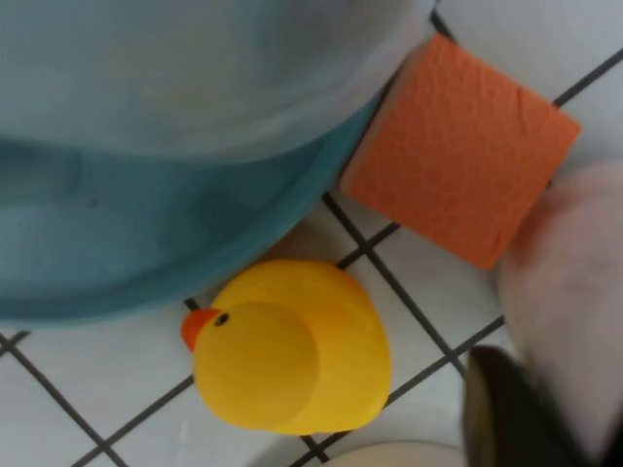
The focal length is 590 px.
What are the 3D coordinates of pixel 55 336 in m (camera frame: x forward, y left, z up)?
(0.183, 0.079, -0.030)

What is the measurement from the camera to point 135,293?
16.0 centimetres

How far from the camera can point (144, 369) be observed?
185mm

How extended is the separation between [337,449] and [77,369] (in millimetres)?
84

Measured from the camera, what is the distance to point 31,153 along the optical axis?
150 millimetres

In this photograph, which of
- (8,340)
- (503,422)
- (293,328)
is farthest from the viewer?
(8,340)

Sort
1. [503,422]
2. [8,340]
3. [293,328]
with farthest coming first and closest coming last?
[8,340], [293,328], [503,422]

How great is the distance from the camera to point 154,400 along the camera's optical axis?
0.187 metres

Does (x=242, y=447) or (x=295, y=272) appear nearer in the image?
(x=295, y=272)

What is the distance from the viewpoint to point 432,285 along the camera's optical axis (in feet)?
0.551

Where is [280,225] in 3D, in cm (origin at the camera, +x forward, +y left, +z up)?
(15.1, 0.8, 0.4)

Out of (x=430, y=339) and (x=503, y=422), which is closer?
(x=503, y=422)

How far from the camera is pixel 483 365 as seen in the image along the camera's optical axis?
4.26 inches

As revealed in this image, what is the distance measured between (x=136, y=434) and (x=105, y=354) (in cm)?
2.8

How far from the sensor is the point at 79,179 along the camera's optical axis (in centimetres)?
16.0

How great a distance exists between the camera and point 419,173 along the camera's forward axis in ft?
0.438

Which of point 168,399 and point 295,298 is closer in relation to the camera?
point 295,298

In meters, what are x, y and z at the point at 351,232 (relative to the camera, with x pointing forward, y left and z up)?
(0.163, -0.011, 0.002)

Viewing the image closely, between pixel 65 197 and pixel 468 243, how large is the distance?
0.106 m

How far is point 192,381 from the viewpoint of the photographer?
185 mm

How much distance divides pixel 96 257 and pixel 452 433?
0.115m

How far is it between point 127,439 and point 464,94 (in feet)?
0.475

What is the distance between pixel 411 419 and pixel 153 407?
0.262 ft
